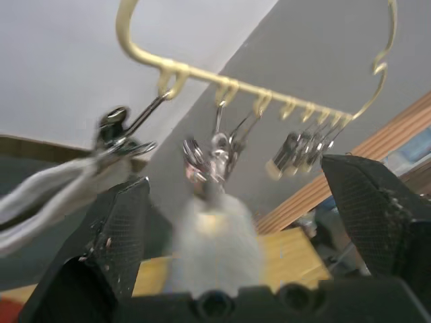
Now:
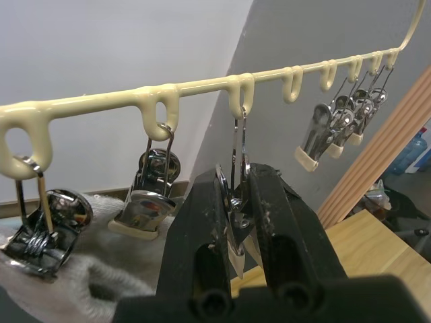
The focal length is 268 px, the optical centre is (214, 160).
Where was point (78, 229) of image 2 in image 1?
moved
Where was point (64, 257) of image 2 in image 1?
moved
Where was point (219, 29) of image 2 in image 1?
[225, 33]
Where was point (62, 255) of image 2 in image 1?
moved
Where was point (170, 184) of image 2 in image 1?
moved
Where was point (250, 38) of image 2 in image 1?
[248, 51]
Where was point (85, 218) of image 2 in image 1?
moved
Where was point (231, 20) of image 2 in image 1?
[238, 29]
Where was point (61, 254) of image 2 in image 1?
moved
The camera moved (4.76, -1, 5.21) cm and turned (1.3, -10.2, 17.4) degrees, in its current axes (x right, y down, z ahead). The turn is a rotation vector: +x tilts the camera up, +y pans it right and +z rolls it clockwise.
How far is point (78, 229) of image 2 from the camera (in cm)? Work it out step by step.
Match in image 1: it moved, so can't triangulate
Depth by eye: about 9.1 cm
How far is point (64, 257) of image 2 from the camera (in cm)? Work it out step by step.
Match in image 1: it moved, so can't triangulate
Depth by eye: about 9.7 cm
